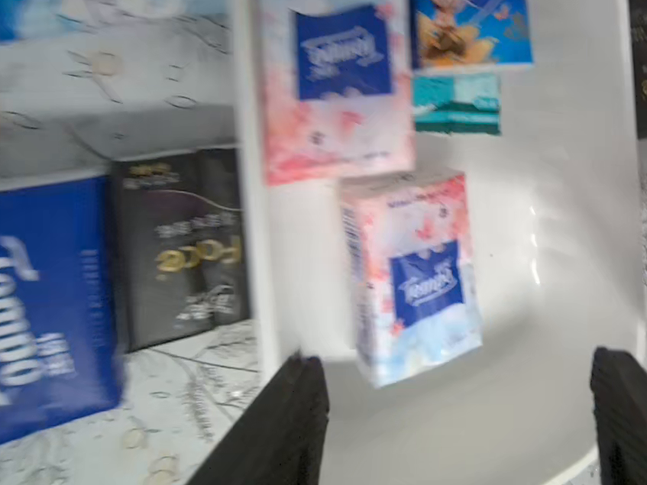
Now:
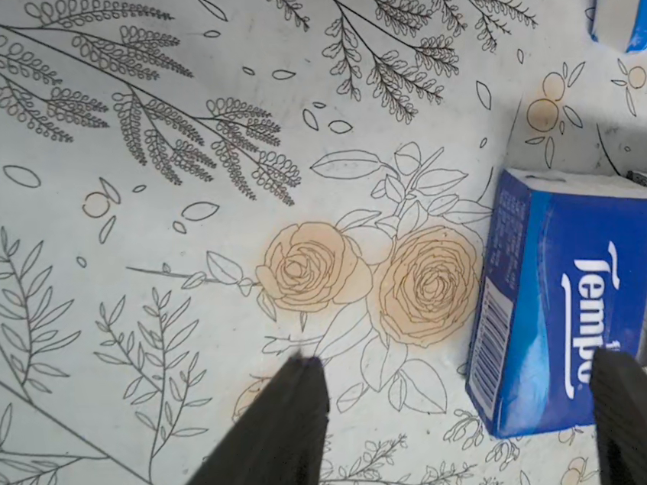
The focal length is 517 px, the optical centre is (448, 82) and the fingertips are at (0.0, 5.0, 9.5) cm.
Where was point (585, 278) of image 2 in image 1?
out of view
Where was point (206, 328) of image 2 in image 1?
out of view
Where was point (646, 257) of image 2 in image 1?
[79, 240]
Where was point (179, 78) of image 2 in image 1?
out of view
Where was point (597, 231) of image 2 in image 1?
out of view
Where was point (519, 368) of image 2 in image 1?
out of view
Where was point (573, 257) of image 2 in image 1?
out of view
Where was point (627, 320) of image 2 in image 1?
[67, 308]
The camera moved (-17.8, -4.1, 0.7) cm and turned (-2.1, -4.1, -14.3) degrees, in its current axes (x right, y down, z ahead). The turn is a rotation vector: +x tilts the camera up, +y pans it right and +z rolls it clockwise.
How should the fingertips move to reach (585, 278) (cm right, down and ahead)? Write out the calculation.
Same point in image 1: out of view, so can't triangulate
Estimated depth: about 15.7 cm
Right of the camera: about 4.2 cm
Down from the camera: about 5.6 cm
Offset = (right, down, depth) - fingertips = (4.2, 5.6, 15.7) - (0.0, 5.0, 9.5) = (4.2, 0.6, 6.2) cm
Between the fingers? no
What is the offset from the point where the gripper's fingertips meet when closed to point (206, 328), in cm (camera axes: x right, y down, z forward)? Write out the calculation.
Same point in image 1: out of view, so can't triangulate
Estimated depth: about 14.3 cm
Right of the camera: about -6.7 cm
Down from the camera: about 6.4 cm
Offset = (right, down, depth) - fingertips = (-6.7, 6.4, 14.3) - (0.0, 5.0, 9.5) = (-6.7, 1.4, 4.8) cm
Between the fingers? no
